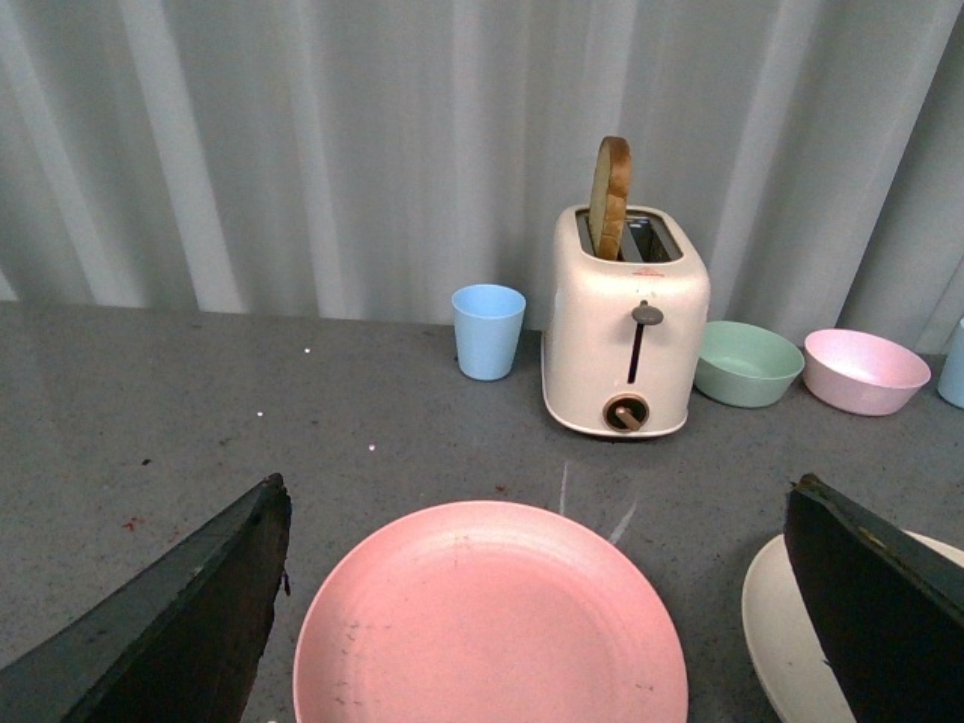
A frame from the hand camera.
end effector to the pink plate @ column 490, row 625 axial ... 181 mm
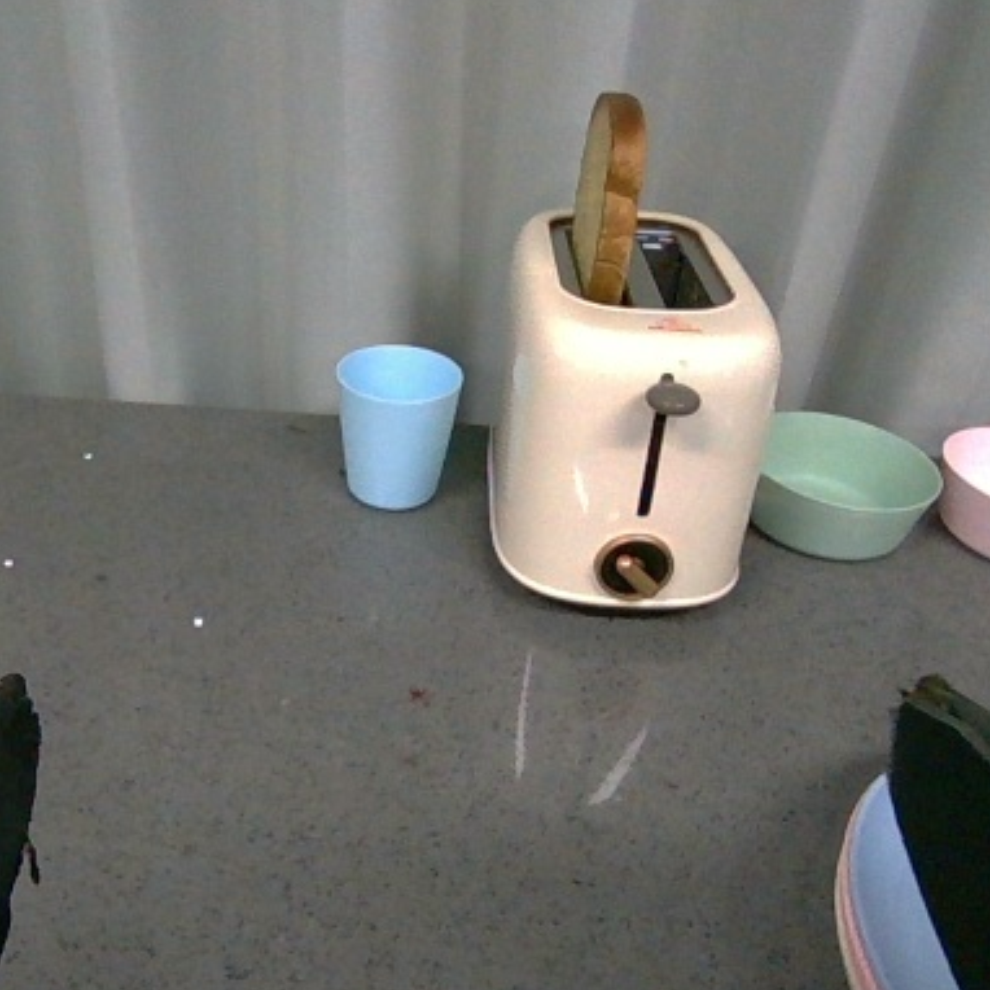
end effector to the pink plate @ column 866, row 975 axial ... 141 mm
